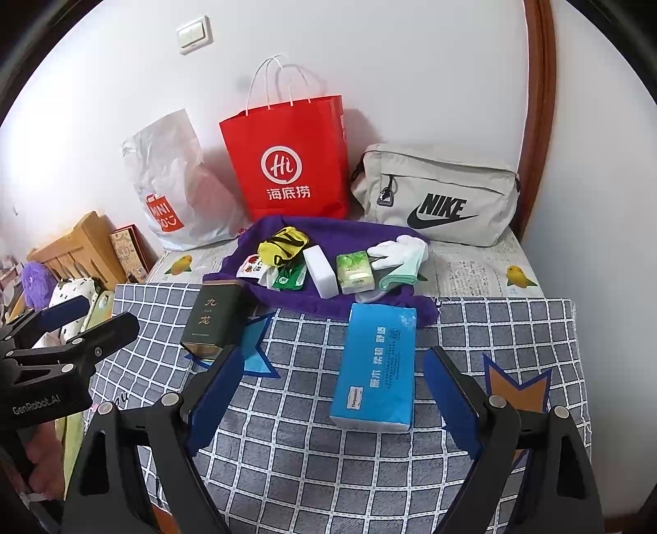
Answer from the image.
The distance between the lens and point (180, 311) is 42.2 cm.
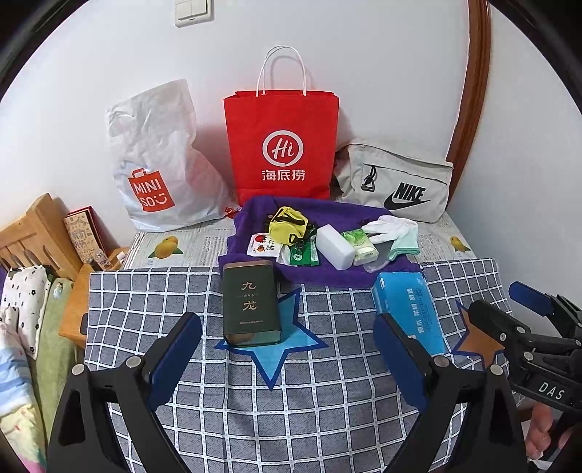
The distance between the lens and point (341, 396) is 26.4 cm.
